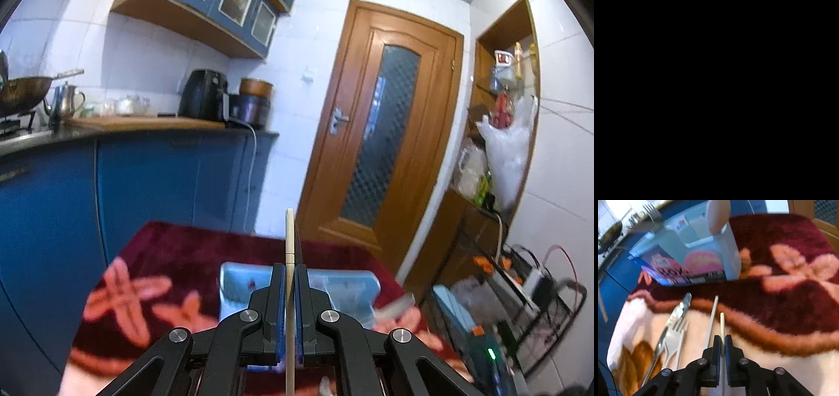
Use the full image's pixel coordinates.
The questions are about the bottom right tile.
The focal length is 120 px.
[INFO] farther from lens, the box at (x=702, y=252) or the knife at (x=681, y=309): the knife
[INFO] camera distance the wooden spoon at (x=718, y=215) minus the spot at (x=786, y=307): -32 millimetres
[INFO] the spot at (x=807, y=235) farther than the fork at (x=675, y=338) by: 28 millimetres
